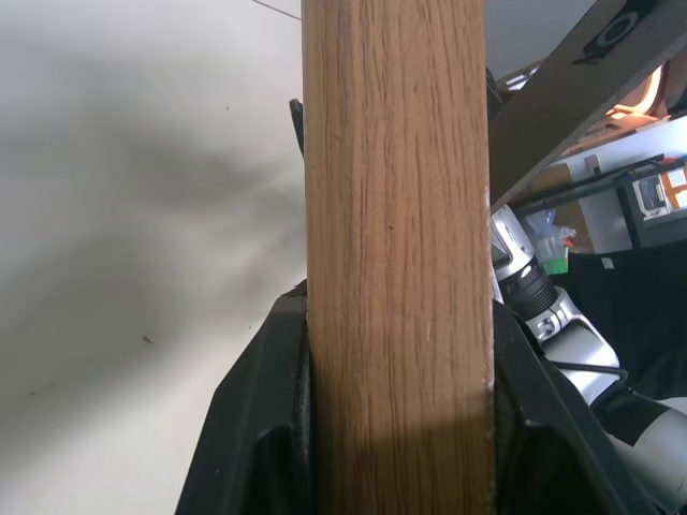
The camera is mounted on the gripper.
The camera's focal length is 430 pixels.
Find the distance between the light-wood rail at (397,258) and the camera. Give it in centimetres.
6.8 cm.
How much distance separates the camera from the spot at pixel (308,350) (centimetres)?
7.2 cm.
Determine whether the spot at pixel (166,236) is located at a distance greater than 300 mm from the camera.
No.
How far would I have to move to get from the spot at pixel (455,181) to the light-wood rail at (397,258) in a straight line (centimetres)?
1.7 cm.
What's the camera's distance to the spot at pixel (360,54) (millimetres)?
73 mm.
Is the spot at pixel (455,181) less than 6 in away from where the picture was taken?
Yes.
